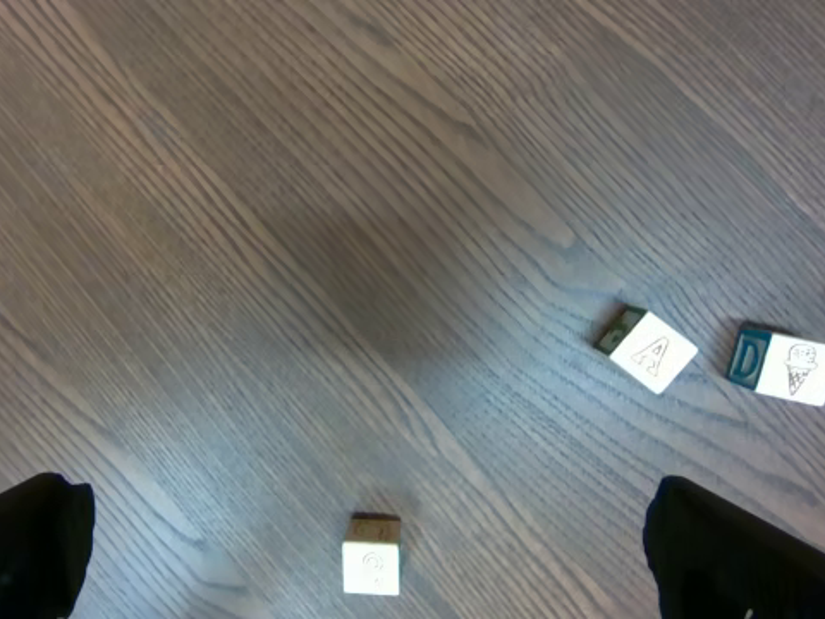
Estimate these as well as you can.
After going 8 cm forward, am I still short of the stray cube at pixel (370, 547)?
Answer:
Yes.
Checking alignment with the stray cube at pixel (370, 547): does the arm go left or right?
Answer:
Right.
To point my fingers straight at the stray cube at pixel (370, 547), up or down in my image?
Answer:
Down.
